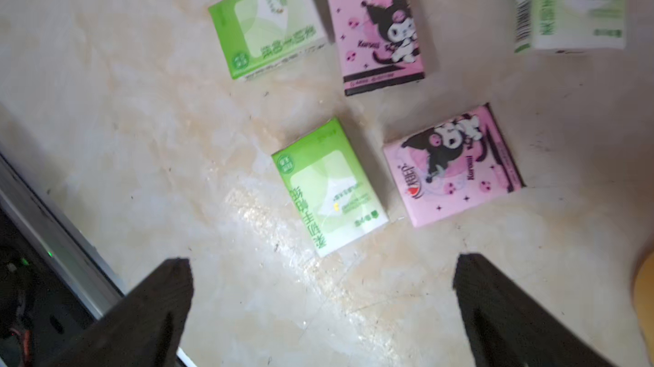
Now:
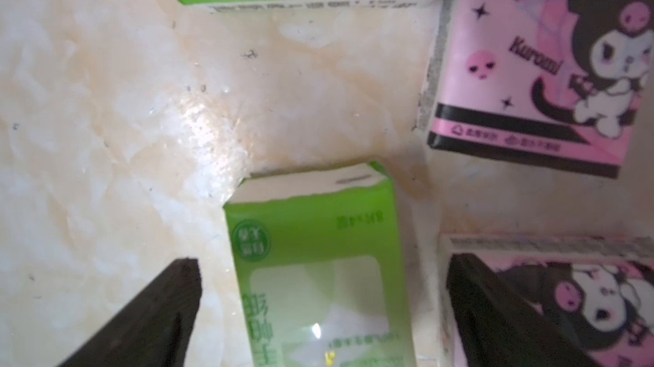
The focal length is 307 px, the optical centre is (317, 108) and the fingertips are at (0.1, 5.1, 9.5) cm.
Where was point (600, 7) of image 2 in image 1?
[384, 18]
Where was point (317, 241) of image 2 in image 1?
[312, 153]
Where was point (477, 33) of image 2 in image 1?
[344, 45]
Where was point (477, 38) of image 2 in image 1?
[345, 47]
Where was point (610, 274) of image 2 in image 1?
[450, 123]
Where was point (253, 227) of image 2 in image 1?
[285, 157]
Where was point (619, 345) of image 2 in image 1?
[463, 151]
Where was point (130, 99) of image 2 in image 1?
[218, 136]
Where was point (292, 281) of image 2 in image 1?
[308, 175]
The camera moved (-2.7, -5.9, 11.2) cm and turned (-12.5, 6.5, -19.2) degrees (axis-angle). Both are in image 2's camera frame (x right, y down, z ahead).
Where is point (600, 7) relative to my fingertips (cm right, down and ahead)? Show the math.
Match in image 1: (384, 18)
Lens distortion: small
With the camera's turn undone = (384, 18) rotated by (12.5, -6.5, 19.2) degrees = (392, -32)
Disparity in x = 392 − 600 = -208 px
Pixels from centre = 392 − 317 = 75 px
Depth = (focal length × move right − pixels from centre × move ahead) / disparity = (307 × (-2.7) − 75 × 11.2) / (-208) = (-828.9 − 840) / (-208) = -1668.9 / (-208) = 8.0 cm
Right of the camera = (x − centre x) × depth / focal length = (600 − 317) × 8.0 / 307 = 7.4 cm
Down from the camera = (y − centre y) × depth / focal length = (7 − 108) × 8.0 / 307 = -2.6 cm
From the fingertips = (right, down, depth) − fingertips = (7.4, -2.6, 8.0) − (0.1, 5.1, 9.5) = (7.3, -7.7, -1.5) cm
Between the fingers? no
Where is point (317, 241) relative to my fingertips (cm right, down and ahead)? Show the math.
Match in image 1: (312, 153)
Lens distortion: small
With the camera's turn undone = (312, 153) rotated by (12.5, -6.5, 19.2) degrees = (274, 77)
Disparity in y = 77 − 241 = -164 px
Pixels from centre = 77 − 108 = -31 px
Depth = (focal length × move down − pixels from centre × move ahead) / disparity = (307 × (-5.9) − (-31) × 11.2) / (-164) = (-1811.3 − (-347.2)) / (-164) = -1464.1 / (-164) = 8.9 cm
Right of the camera ≈ 0.0 cm
Down from the camera ≈ 3.6 cm
From the fingertips = (right, down, depth) − fingertips = (0.0, 3.6, 8.9) − (0.1, 5.1, 9.5) = (-0.1, -1.5, -0.6) cm
Between the fingers? maybe
